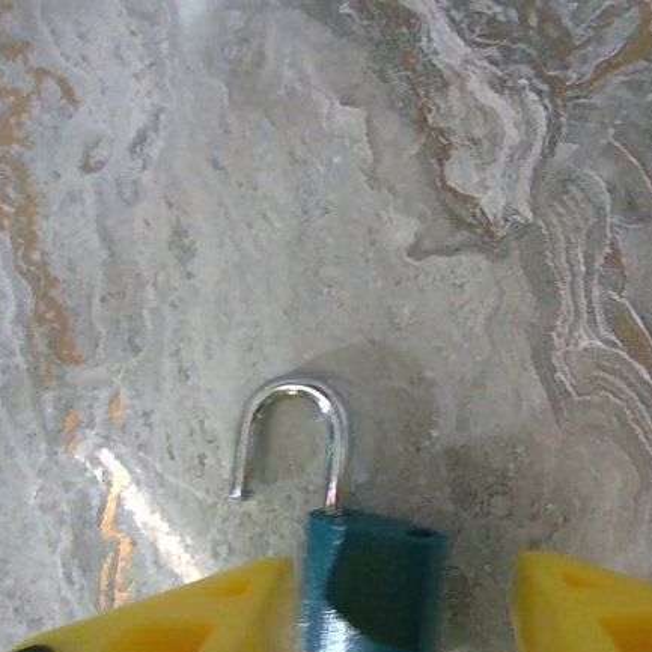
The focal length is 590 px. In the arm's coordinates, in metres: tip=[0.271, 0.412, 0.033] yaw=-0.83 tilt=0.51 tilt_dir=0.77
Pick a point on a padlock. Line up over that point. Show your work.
Padlock: at (368, 595)
Where the gripper would land: (407, 581)
Error right in the picture ~ -0.007 m
Error up in the picture ~ -0.002 m
Picture right, in the arm's axes = (cos(yaw), sin(yaw)) = (cos(-0.83), sin(-0.83)) = (0.675, -0.738)
Picture up, in the arm's axes = (-sin(yaw), cos(yaw)) = (0.738, 0.675)
Move = error right * picture right + error up * picture up = -0.007 * (0.675, -0.738) + (-0.002) * (0.738, 0.675) = (-0.006, 0.004) m
Goal = tip + move = (0.271, 0.412) + (-0.006, 0.004) = (0.265, 0.416) m
Distance to move = sqrt((-0.006)**2 + 0.004**2) = 0.007 m
Lined up before the move (within 0.02 m)? 0.007 < 0.02, so yes
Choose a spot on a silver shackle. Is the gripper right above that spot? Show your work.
Silver shackle: at (336, 452)
Where the gripper would land: (407, 581)
Error right in the picture ~ -0.013 m
Error up in the picture ~ 0.020 m
Picture right, in the arm's axes = (cos(yaw), sin(yaw)) = (cos(-0.83), sin(-0.83)) = (0.675, -0.738)
Picture up, in the arm's axes = (-sin(yaw), cos(yaw)) = (0.738, 0.675)
Move = error right * picture right + error up * picture up = -0.013 * (0.675, -0.738) + 0.020 * (0.738, 0.675) = (0.006, 0.023) m
Goal = tip + move = (0.271, 0.412) + (0.006, 0.023) = (0.277, 0.435) m
Distance to move = sqrt(0.006**2 + 0.023**2) = 0.024 m
Lined up (within 0.02 m)? 0.024 >= 0.02, so no
